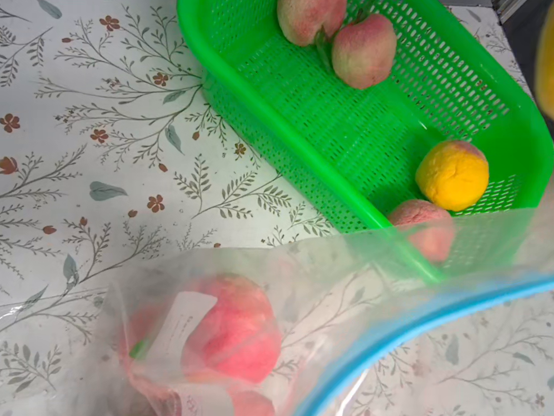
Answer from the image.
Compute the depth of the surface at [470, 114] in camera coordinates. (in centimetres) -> 47.4 cm.
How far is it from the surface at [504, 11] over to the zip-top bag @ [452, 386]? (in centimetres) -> 61.4 cm.
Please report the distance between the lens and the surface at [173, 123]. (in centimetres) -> 39.2 cm.
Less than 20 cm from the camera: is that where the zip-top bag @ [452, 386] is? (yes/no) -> No.
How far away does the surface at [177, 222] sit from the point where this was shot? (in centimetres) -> 35.5 cm.
